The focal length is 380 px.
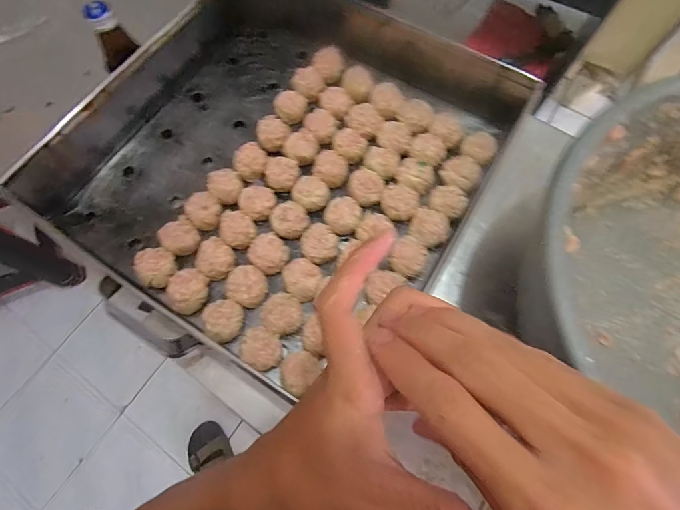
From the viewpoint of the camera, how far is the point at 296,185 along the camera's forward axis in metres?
0.421

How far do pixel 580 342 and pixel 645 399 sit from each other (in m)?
0.072

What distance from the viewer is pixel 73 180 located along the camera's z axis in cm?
39.8

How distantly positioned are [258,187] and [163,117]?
0.159 m

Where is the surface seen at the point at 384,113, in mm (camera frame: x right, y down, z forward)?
(53, -171, 448)

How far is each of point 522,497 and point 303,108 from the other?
1.427 feet

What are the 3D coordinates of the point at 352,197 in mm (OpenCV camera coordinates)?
(13, -64, 417)

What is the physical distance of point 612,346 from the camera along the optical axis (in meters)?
0.390

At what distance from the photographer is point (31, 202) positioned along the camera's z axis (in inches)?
14.47

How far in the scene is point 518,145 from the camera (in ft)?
1.500

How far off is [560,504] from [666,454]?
4.5 cm

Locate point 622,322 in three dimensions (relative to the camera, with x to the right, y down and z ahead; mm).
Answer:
(285, 68, 396)

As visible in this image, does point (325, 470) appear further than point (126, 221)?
No

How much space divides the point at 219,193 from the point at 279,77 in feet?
0.715

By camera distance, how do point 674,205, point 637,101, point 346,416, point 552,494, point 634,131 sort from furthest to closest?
point 674,205 > point 634,131 > point 637,101 > point 346,416 > point 552,494

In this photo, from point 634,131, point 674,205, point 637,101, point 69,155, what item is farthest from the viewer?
point 674,205

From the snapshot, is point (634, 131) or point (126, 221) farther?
point (126, 221)

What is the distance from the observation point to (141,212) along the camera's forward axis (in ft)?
1.401

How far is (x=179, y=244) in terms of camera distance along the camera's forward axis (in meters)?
0.384

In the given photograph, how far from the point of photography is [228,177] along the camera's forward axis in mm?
414

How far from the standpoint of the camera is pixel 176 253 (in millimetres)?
385

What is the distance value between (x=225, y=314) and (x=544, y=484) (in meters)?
0.293

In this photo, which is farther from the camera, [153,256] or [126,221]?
[126,221]
